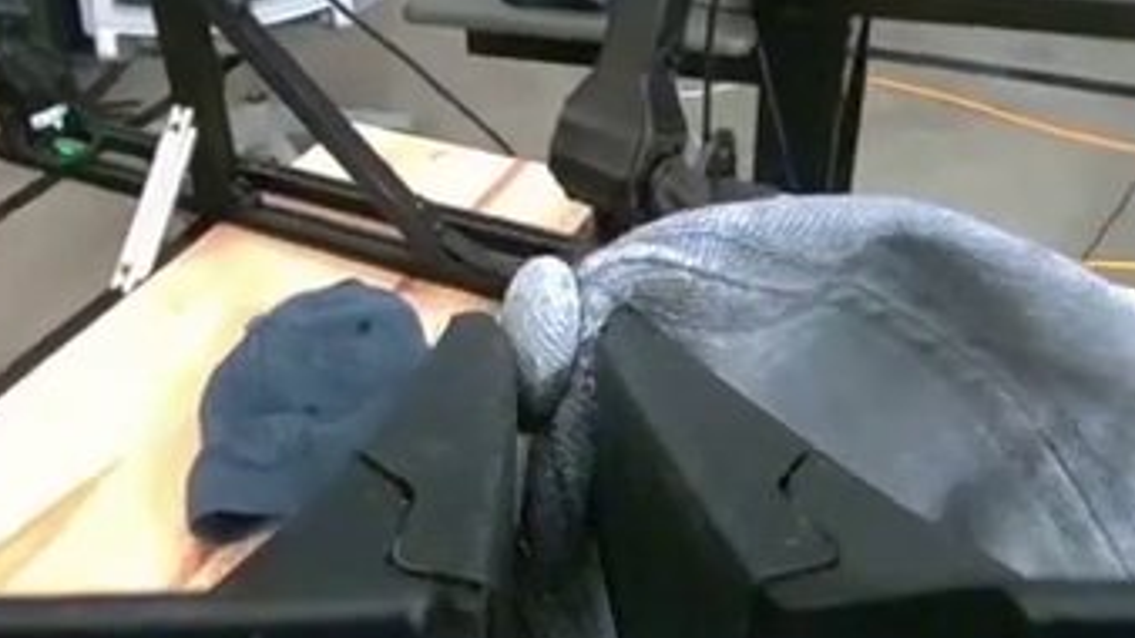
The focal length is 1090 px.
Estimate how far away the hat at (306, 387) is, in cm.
70.9
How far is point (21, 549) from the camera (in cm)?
64.0
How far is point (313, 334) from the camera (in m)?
0.69
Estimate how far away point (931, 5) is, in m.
0.92
